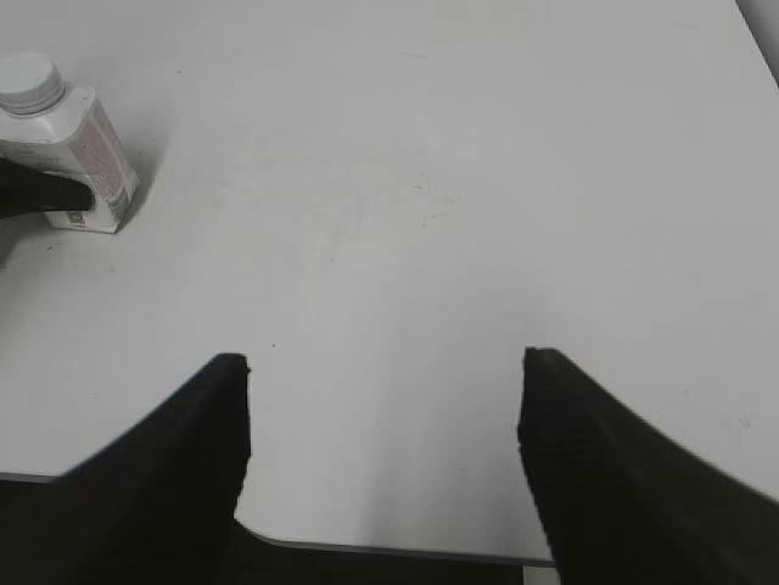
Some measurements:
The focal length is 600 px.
[request] If this image were projected onto a see-through screen, is the bottle at [55, 127] on the right or left for viewers on the projector's side?
[reply] Left
[request] Suppose the picture were reflected as in a mirror. Where would the gripper sit relative to the bottle at [55, 127], left or right?
[reply] Left
